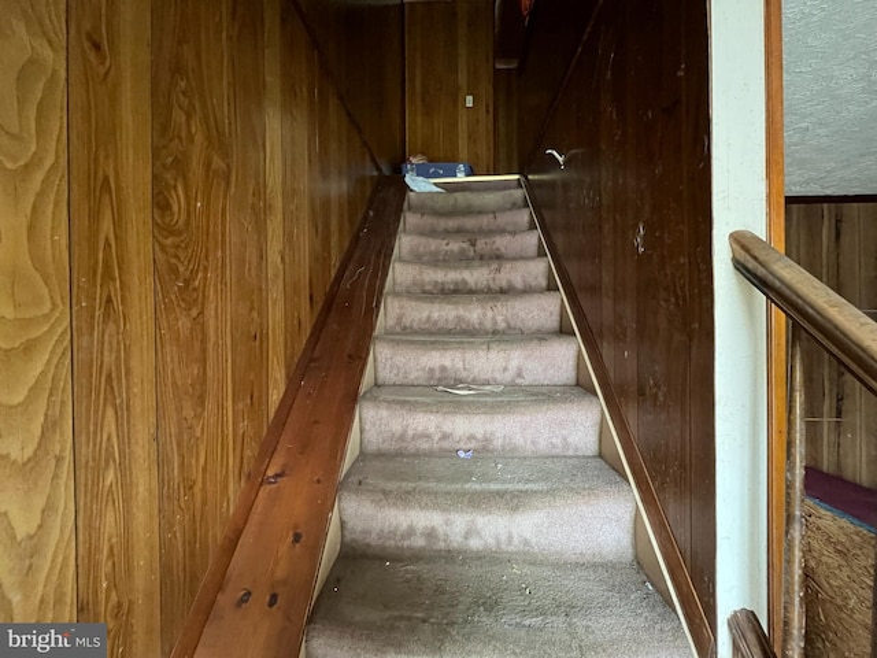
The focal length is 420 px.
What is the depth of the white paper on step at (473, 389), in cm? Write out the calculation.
Opposite edges: (435, 389), (503, 389)
Real size ≈ 24.8 cm
Size in pixels = 503 - 435 = 68 px
Depth = focal length · real size / size in pixels = 420 · 24.8 / 68 = 153.2 cm
